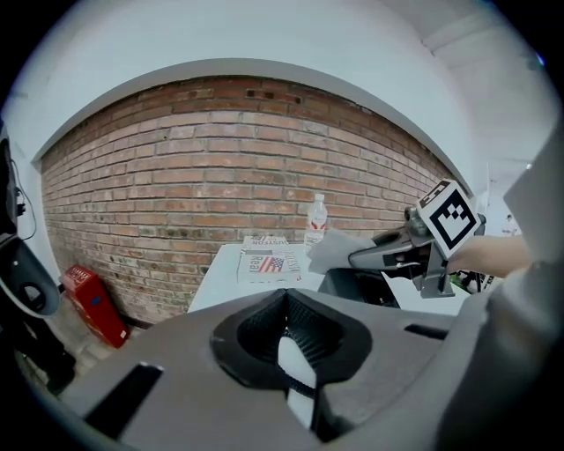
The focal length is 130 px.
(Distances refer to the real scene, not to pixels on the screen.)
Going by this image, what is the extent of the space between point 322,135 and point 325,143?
0.038 metres

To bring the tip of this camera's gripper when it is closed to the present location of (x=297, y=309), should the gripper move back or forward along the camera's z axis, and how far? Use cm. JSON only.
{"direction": "back", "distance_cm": 2.3}

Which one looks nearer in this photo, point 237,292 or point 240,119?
point 237,292

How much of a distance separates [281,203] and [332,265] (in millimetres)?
359

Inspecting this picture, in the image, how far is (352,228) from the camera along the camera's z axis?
0.641 meters

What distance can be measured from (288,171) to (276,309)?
0.506 m

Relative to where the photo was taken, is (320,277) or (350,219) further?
(350,219)

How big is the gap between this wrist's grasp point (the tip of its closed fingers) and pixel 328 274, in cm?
14.2

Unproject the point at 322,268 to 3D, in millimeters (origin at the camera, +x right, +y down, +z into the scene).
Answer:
(76, 85, 248)

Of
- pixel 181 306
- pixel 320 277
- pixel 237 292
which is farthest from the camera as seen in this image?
pixel 181 306

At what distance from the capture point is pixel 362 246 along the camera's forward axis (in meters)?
0.202

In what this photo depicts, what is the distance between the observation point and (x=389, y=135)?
0.548 m

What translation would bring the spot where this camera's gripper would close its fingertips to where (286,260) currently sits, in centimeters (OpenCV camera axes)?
(0.2, 5.1, 26.9)

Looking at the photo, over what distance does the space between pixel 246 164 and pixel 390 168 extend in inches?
30.25

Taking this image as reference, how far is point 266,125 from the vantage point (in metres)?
0.449

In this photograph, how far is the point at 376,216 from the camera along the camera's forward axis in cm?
65.9

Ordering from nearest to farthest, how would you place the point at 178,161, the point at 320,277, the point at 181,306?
1. the point at 320,277
2. the point at 178,161
3. the point at 181,306

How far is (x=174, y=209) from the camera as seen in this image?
458 millimetres

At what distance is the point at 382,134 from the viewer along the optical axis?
541 millimetres

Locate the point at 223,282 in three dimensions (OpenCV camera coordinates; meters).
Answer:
(-0.154, 0.149, 0.310)

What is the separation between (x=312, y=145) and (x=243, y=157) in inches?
11.19

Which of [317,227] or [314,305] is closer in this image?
[314,305]

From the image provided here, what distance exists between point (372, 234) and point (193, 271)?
3.152 feet

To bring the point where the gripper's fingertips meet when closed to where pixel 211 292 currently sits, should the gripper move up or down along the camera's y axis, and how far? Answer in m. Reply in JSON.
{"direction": "down", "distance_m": 0.105}

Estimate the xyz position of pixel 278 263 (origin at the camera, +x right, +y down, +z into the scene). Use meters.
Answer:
(-0.012, 0.108, 0.357)

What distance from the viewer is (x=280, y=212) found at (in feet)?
1.798

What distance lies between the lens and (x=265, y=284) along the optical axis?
1.055 ft
